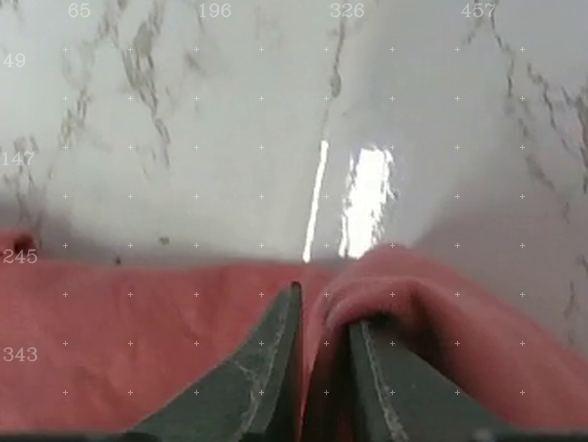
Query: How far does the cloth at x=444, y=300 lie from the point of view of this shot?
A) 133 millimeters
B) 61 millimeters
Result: A) 133 millimeters
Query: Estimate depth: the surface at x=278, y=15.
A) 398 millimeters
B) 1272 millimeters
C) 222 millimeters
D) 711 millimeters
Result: C) 222 millimeters
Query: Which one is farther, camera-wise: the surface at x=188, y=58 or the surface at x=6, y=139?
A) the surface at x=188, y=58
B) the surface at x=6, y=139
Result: B) the surface at x=6, y=139
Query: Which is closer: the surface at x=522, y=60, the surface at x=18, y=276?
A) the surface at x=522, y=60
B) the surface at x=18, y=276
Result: A) the surface at x=522, y=60
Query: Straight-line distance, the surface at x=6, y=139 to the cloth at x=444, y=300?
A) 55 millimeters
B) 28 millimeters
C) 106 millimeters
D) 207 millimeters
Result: D) 207 millimeters
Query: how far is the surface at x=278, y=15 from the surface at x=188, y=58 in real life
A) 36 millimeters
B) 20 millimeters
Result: A) 36 millimeters
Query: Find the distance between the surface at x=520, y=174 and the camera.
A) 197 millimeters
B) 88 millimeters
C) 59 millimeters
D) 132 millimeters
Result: A) 197 millimeters
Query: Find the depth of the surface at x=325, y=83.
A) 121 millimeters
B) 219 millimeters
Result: B) 219 millimeters
